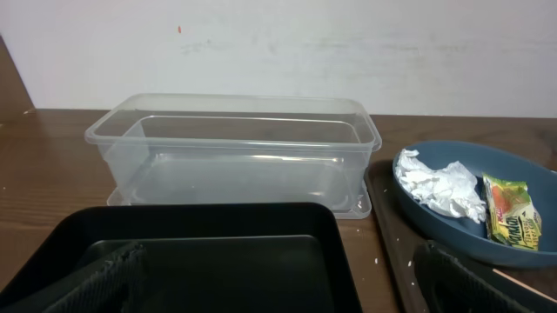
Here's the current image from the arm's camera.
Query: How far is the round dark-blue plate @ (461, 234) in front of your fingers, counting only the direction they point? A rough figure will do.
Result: Close to 6 inches.
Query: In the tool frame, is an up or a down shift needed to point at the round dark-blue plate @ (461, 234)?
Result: For pointing at the round dark-blue plate @ (461, 234), the required vertical shift in gripper coordinates is down.
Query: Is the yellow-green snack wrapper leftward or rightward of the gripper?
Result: Going by the photo, right.
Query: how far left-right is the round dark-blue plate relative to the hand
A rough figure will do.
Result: 7 inches to the right to line up with the round dark-blue plate.
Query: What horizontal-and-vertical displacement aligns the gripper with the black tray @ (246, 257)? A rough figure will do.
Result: Adjust 1 inch to the left and 6 inches down.
